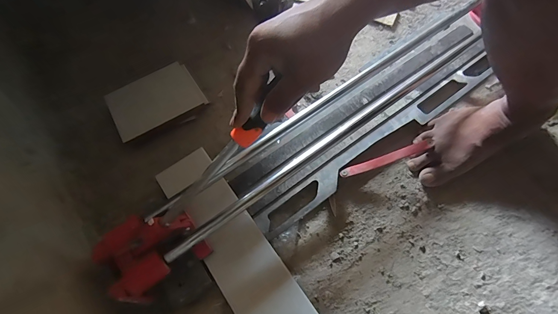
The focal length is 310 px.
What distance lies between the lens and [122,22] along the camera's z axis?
2.228 ft

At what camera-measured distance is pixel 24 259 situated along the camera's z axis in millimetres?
289

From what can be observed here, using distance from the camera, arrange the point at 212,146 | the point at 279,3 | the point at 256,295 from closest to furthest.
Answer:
1. the point at 256,295
2. the point at 212,146
3. the point at 279,3

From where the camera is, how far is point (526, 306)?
0.397 metres

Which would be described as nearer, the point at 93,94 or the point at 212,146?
the point at 212,146

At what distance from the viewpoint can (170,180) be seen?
0.459 m

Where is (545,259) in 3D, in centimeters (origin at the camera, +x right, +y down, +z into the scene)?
(36.4, 14.1, 41.9)

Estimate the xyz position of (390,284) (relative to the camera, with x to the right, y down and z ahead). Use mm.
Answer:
(150, 171, 411)

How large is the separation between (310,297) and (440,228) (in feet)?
0.694

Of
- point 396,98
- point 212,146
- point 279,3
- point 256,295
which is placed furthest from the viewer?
point 279,3

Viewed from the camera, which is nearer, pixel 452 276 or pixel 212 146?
pixel 452 276

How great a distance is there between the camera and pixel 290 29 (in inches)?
9.40

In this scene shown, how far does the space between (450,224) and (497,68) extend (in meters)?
0.227

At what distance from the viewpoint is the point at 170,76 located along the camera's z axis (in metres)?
0.532

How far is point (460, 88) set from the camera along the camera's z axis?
0.527 metres

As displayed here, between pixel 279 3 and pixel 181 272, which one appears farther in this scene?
pixel 279 3

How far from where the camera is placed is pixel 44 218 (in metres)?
0.346

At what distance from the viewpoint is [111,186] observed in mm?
486

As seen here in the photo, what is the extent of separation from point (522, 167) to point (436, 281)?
8.95 inches

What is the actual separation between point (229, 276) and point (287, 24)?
30.1 centimetres

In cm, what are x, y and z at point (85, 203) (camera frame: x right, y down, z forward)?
(-29.7, 7.2, 46.8)

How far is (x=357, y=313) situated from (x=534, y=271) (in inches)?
9.77

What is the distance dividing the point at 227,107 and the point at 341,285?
1.116 feet
